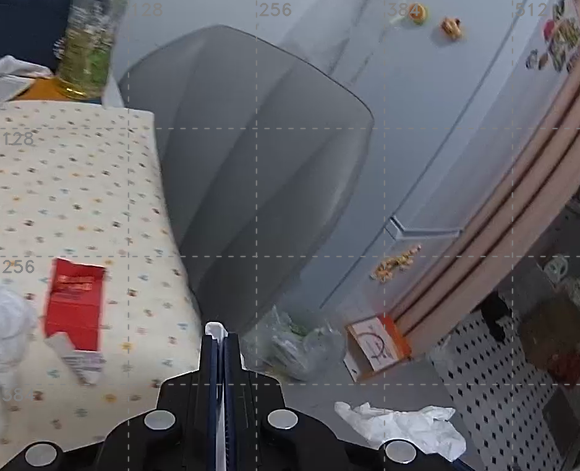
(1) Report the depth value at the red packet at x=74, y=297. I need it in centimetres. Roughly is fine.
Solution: 27
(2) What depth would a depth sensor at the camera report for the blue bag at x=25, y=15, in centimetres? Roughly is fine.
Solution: 42
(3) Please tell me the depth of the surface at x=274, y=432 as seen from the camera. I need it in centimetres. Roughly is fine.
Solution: 7
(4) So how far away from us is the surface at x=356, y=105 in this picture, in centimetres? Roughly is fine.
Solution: 58
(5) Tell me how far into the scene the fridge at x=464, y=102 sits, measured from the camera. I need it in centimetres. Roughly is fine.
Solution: 86
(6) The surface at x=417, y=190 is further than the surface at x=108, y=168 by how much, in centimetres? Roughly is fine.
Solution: 58
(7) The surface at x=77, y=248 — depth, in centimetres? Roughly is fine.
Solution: 31
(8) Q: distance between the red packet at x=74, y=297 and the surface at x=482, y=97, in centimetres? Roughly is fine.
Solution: 95
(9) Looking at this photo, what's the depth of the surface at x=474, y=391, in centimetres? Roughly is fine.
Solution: 164
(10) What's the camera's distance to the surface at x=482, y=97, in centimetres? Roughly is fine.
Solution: 82
